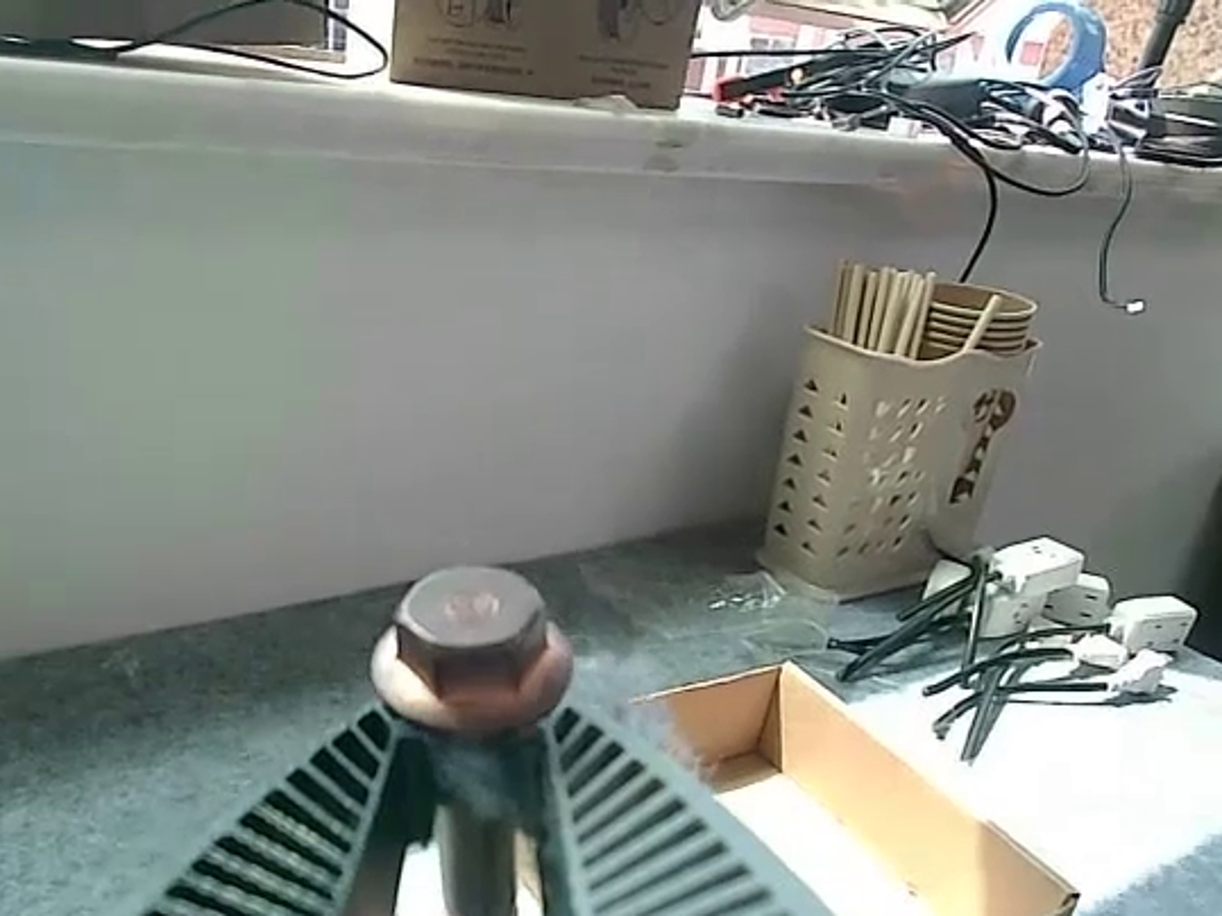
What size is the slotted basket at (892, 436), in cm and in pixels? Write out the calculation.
Physical size ≈ 14.9 cm
Edge pixels: (857, 594), (917, 359)
Size in the image = sqrt((917 - 857)^2 + (594 - 359)^2) = 243 px
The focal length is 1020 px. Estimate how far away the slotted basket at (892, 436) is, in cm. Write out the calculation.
Depth = focal length * physical size / size in the image = 1020 * 14.9 / 243 = 62.5 cm
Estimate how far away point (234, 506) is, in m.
0.521
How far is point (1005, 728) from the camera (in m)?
0.520
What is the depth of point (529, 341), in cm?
56.6
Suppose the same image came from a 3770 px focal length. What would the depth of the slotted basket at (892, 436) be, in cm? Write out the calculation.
Depth = focal length * physical size / size in the image = 3770 * 14.9 / 243 = 231.2 cm
